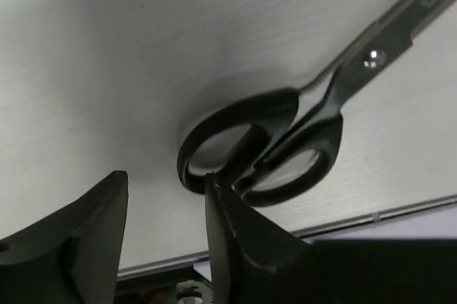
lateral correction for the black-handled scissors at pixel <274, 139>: right
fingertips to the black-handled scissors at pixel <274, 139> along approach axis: 10mm
